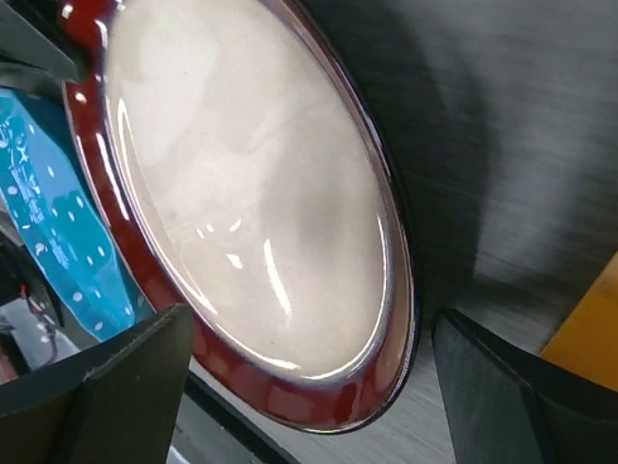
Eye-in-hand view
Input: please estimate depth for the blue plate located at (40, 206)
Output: 15.2 in.
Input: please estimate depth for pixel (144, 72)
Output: 7.8 in.
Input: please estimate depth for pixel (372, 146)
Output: 4.6 in.
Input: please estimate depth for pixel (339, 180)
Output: 6.0 in.
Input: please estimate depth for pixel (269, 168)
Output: 6.8 in.
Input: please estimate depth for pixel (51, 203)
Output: 14.4 in.
